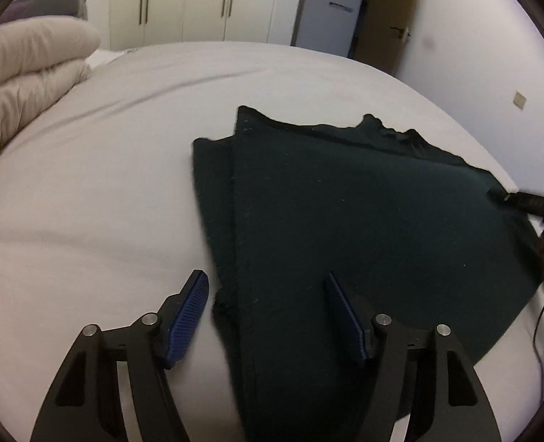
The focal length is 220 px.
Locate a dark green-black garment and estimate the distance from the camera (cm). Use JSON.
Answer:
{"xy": [344, 220], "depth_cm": 15.5}

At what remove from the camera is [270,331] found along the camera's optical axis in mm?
102

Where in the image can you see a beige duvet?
(28, 77)

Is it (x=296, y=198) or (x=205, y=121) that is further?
(x=205, y=121)

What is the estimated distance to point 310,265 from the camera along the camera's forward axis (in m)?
0.13

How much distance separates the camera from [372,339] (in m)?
0.07

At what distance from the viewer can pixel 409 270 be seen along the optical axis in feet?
0.46

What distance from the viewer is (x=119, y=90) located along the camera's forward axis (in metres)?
0.34

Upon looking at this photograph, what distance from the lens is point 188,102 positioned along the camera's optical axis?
290 mm

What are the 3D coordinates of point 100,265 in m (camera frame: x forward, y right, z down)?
(0.113, -0.114, 0.029)

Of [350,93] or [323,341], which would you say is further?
[350,93]

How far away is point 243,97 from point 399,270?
326 millimetres

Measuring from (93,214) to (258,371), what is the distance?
0.17m

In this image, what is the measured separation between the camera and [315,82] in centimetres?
45.4

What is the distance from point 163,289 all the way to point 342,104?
16.61 inches

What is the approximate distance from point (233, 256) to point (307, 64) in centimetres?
76.4

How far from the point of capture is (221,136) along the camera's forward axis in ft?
0.75

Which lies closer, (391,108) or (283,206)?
(283,206)

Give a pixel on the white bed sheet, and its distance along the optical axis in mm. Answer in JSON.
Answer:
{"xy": [111, 184], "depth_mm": 163}

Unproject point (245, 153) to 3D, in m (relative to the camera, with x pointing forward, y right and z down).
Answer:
(0.184, -0.022, -0.058)
